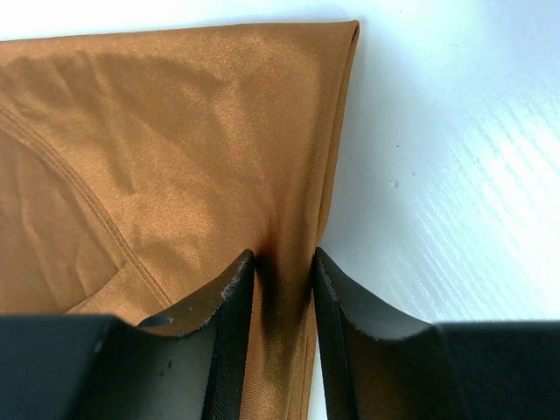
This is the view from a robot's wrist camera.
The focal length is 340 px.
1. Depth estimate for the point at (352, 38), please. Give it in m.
Somewhere near 0.122 meters.
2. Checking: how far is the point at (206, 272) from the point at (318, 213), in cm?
The distance is about 6.7 centimeters.
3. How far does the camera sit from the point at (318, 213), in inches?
Roughly 5.5 inches.
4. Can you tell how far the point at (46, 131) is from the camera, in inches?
The camera is 7.5 inches from the point at (46, 131).
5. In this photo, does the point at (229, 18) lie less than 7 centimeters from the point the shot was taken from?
No
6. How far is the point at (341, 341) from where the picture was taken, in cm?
7.7 centimeters or so.
